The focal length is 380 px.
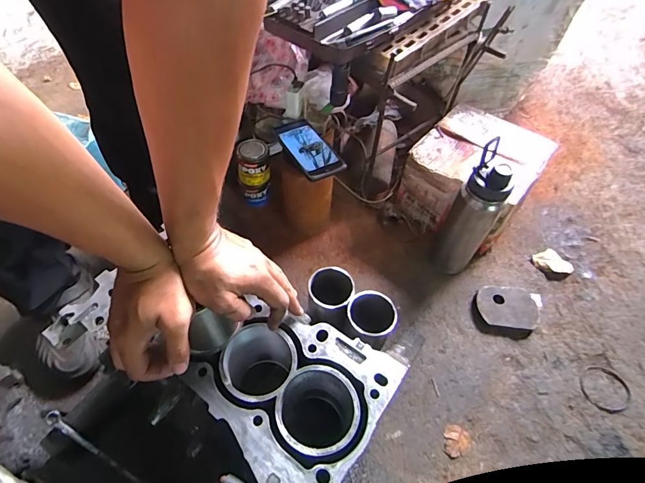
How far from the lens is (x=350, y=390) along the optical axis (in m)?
0.414

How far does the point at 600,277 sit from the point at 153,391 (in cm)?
88.5

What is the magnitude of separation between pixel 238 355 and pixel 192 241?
0.747 ft

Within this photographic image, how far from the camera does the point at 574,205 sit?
3.068ft

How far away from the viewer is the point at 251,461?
0.369m

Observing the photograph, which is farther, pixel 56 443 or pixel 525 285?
pixel 525 285

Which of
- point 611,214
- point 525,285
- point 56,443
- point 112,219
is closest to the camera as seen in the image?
point 112,219

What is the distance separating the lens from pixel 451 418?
662mm

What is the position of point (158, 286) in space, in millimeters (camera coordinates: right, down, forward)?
(-144, 39, 323)

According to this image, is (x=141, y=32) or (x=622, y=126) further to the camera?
(x=622, y=126)

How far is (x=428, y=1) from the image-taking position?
2.306 ft

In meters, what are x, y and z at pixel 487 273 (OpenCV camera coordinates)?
(0.332, 0.066, 0.816)

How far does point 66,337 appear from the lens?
0.440 meters

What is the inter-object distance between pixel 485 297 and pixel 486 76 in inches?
26.28

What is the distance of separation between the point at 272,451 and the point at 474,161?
65.2cm

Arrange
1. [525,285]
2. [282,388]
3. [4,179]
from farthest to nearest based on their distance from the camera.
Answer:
[525,285]
[282,388]
[4,179]

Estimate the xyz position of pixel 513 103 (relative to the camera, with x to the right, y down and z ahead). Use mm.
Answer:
(519, -382, 1112)

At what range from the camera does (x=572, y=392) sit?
0.696 metres

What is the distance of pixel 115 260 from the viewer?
0.297 m

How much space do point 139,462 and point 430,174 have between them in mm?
717

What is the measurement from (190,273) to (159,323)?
2.01 inches

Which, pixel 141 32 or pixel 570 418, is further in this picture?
pixel 570 418

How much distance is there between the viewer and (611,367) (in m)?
0.723
